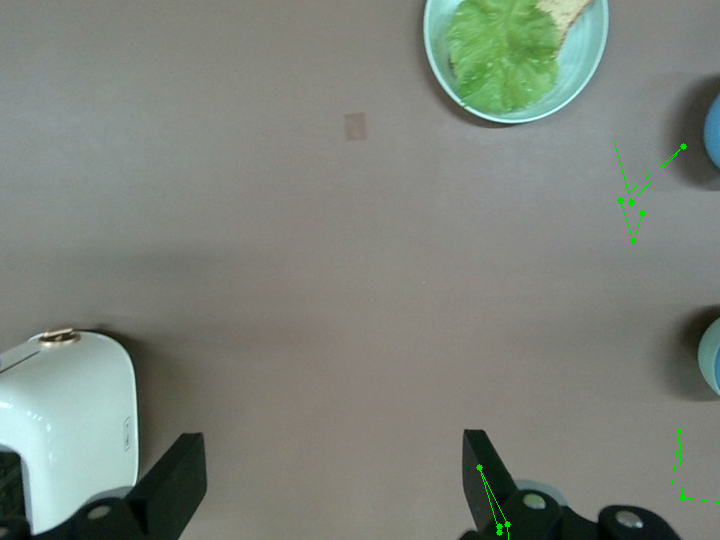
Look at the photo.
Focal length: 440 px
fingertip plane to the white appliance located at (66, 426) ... 23.9 cm
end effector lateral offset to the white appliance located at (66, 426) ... 27.3 cm left
